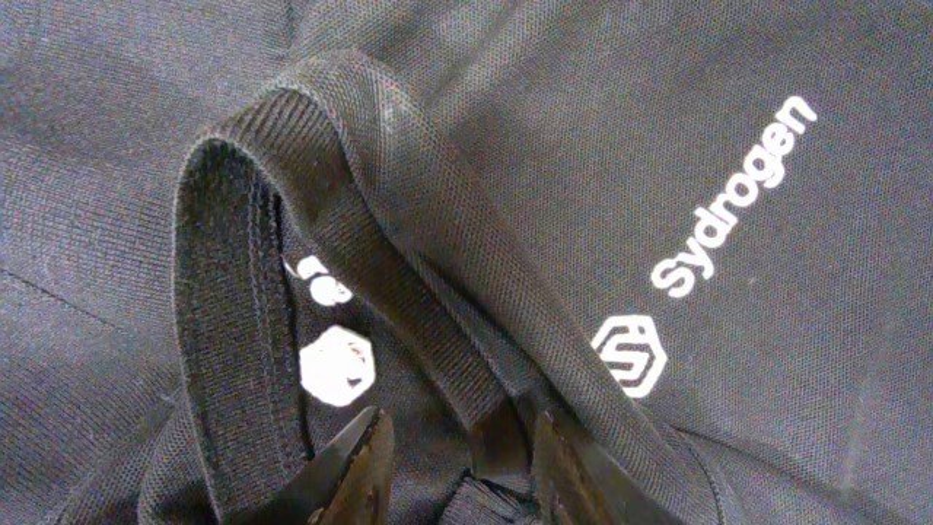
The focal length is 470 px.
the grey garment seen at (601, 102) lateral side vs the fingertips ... Right.
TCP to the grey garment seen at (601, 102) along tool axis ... 64mm.
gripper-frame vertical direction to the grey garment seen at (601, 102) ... Up.
